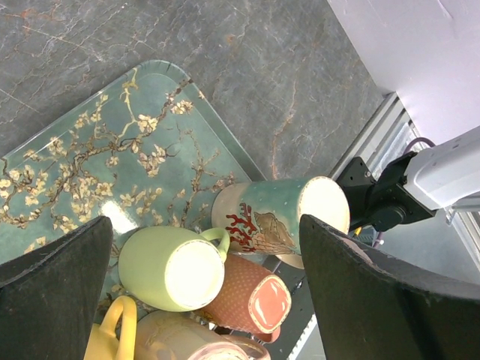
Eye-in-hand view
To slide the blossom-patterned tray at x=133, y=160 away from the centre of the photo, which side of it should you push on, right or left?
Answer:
Right
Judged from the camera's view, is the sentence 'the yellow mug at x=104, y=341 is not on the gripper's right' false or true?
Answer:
True
